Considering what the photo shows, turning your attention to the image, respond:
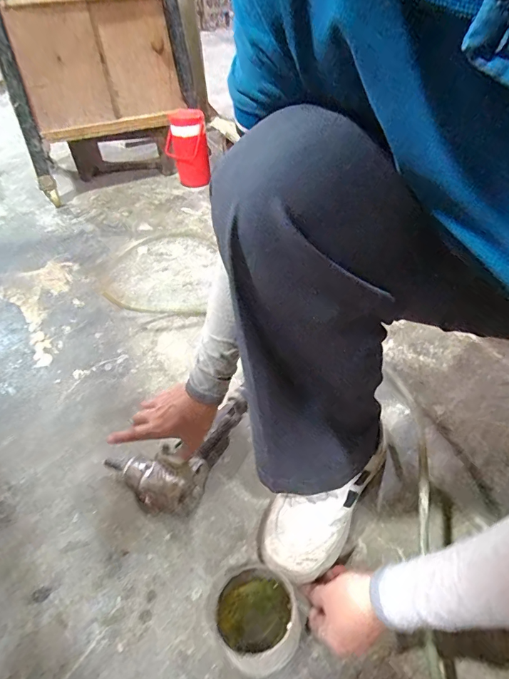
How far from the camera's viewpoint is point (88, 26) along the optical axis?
3.326ft

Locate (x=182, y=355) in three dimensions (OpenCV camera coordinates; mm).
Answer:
(-134, 30, 738)

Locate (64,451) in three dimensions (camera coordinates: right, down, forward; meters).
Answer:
(-0.284, 0.168, 0.596)

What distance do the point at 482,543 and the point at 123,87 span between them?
4.378 ft

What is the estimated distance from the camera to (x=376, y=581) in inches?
13.79

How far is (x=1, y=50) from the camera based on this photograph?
3.349 ft

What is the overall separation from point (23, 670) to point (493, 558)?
0.463m

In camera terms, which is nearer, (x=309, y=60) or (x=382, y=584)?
(x=309, y=60)

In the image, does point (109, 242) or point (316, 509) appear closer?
point (316, 509)

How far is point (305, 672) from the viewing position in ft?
1.305

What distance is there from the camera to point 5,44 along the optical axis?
1020 mm

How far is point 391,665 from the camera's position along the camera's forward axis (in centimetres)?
39.8

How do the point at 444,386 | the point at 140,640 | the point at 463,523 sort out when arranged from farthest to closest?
the point at 444,386
the point at 463,523
the point at 140,640

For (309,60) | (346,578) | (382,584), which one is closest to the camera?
(309,60)

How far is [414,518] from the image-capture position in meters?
0.502

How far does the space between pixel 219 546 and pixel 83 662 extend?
0.173 metres

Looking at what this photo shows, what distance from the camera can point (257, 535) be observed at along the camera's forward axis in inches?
19.43

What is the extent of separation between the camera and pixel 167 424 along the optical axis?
0.471 metres

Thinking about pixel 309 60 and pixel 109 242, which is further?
pixel 109 242

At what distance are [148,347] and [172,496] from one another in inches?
13.17

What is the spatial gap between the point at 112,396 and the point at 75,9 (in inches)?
38.72

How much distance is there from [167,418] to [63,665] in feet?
0.873

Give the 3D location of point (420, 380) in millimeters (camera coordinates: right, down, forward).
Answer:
(279, 69, 667)
